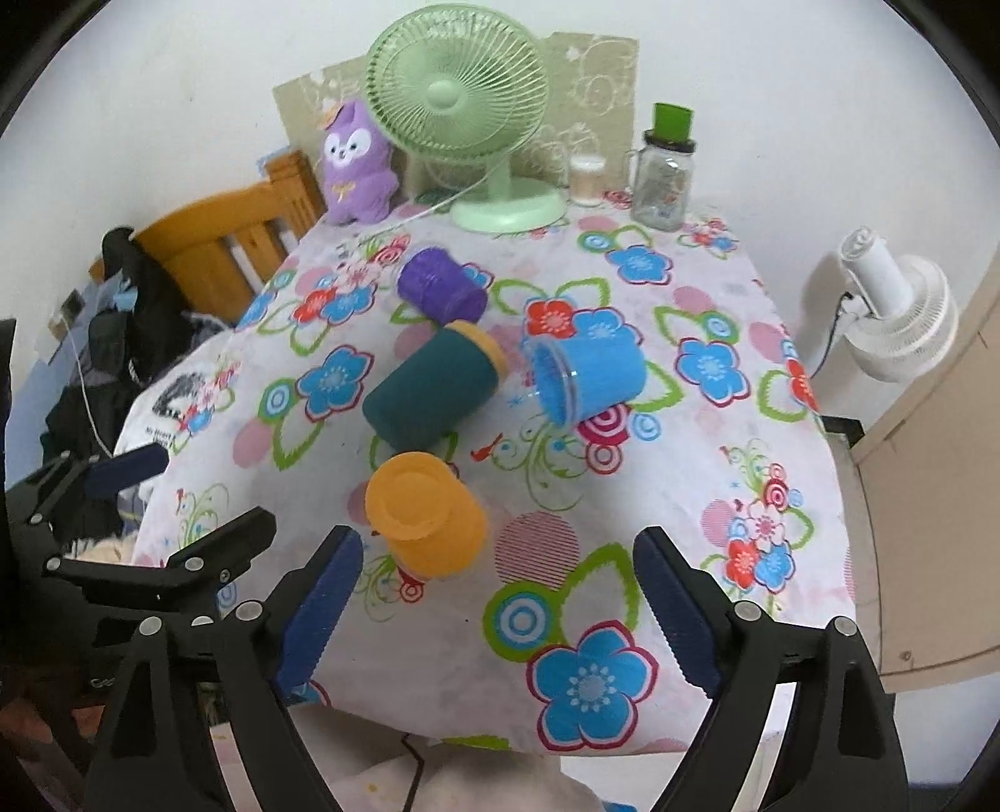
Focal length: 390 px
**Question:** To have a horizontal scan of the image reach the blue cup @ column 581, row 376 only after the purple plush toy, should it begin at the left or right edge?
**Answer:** left

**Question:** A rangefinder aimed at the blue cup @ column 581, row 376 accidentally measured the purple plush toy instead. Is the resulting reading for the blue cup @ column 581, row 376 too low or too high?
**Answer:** too high

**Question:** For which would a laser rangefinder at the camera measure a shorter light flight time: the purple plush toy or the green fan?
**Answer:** the green fan

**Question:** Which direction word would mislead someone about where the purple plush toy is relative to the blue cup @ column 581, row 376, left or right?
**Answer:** right

